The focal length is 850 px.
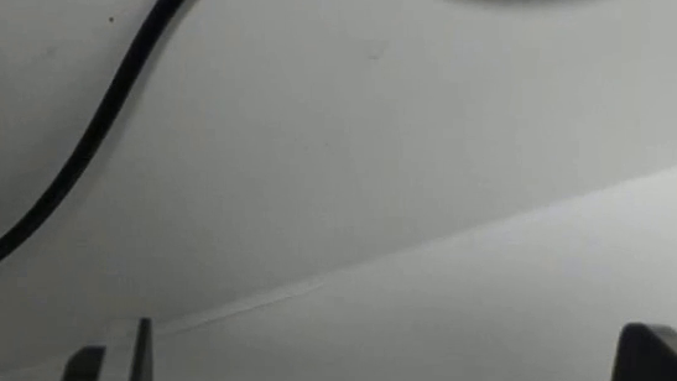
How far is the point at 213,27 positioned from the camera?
0.919 feet

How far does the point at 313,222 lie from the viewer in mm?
353

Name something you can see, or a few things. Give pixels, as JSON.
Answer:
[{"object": "black cable", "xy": [103, 118]}]

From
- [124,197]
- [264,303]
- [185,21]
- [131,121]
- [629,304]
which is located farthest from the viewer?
[264,303]

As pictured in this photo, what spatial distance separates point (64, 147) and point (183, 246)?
72 millimetres

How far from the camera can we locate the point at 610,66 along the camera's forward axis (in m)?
0.339

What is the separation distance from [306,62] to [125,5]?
6.7 cm

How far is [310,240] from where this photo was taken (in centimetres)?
36.1

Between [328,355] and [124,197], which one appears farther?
[328,355]

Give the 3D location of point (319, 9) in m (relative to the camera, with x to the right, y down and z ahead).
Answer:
(-0.007, -0.060, 0.288)

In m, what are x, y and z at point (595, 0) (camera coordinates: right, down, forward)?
(0.088, -0.066, 0.317)

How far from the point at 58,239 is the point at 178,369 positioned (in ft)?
0.261

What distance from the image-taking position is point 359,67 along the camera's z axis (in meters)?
0.308

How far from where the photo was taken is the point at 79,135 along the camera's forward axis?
0.292 meters

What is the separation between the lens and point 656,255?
14.20 inches

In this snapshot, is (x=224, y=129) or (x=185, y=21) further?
(x=224, y=129)

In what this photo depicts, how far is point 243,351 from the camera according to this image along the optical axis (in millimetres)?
359

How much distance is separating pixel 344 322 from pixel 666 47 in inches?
6.34
